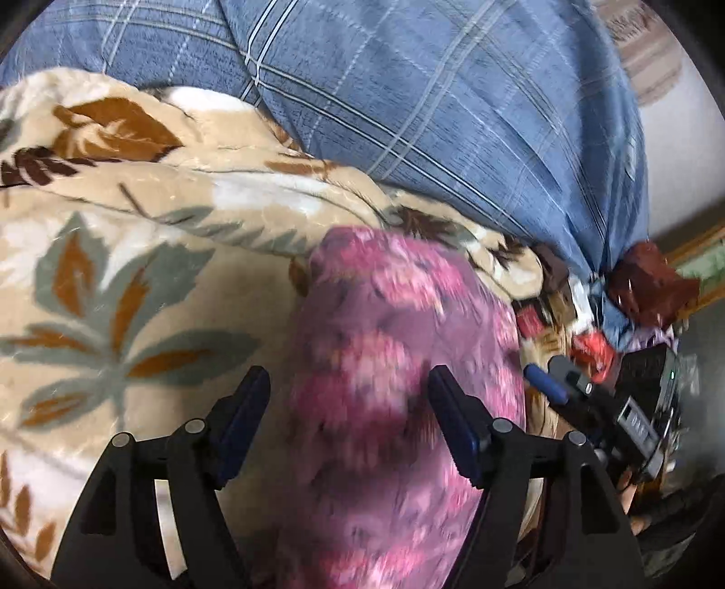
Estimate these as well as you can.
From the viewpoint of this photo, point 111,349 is 4.1 in away.
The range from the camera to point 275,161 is 7.5 in.
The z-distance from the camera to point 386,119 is 8.5 in.
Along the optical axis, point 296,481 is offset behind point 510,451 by 1.6 in.
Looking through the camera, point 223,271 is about 6.2 in away.
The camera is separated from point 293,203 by 7.6 in.
